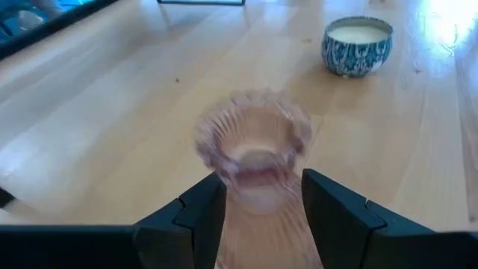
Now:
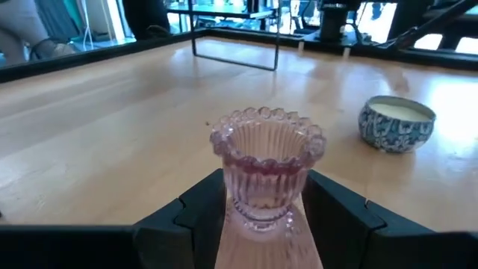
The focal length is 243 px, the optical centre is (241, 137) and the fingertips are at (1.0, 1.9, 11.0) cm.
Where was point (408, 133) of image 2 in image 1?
[364, 56]
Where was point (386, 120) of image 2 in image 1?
[343, 47]
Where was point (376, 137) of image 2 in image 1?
[336, 64]
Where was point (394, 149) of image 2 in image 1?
[355, 74]
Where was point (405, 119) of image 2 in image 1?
[361, 41]
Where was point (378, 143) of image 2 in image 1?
[339, 70]
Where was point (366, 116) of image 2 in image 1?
[325, 45]
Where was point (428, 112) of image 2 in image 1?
[387, 28]
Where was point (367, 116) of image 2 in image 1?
[326, 45]
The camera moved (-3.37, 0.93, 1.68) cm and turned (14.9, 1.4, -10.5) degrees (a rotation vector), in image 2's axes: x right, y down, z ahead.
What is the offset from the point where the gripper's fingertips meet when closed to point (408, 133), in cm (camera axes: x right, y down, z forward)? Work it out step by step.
Same point in image 1: (364, 56)
Lens distortion: small
Without the rotation = (364, 56) rotated by (-14.9, -1.4, 10.5) degrees = (359, 144)
Disparity in x = 359 - 408 = -49 px
Pixels from centre = 359 - 241 = 118 px
Depth = (focal length · move right - pixels from centre · move ahead) / disparity = (243 · (-3.37) - 118 · 1.68) / (-49) = (-818.91 - 198.24) / (-49) = -1017.15 / (-49) = 20.8 cm
Right of the camera ≈ 14.5 cm
Down from the camera ≈ -0.3 cm
From the fingertips = (right, down, depth) - fingertips = (14.5, -0.3, 20.8) - (1.0, 1.9, 11.0) = (13.5, -2.2, 9.8) cm
Between the fingers? no
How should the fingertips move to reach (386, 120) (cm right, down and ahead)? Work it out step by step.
Same point in image 1: (343, 47)
Lens distortion: small
Without the rotation = (343, 47) rotated by (-14.9, -1.4, 10.5) degrees = (340, 132)
Disparity in x = 340 - 386 = -46 px
Pixels from centre = 340 - 241 = 99 px
Depth = (focal length · move right - pixels from centre · move ahead) / disparity = (243 · (-3.37) - 99 · 1.68) / (-46) = (-818.91 - 166.32) / (-46) = -985.23 / (-46) = 21.4 cm
Right of the camera = (x - centre x) · depth / focal length = (386 - 241) · 21.4 / 243 = 12.8 cm
Down from the camera = (y - centre y) · depth / focal length = (120 - 137) · 21.4 / 243 = -1.5 cm
From the fingertips = (right, down, depth) - fingertips = (12.8, -1.5, 21.4) - (1.0, 1.9, 11.0) = (11.8, -3.4, 10.4) cm
Between the fingers? no
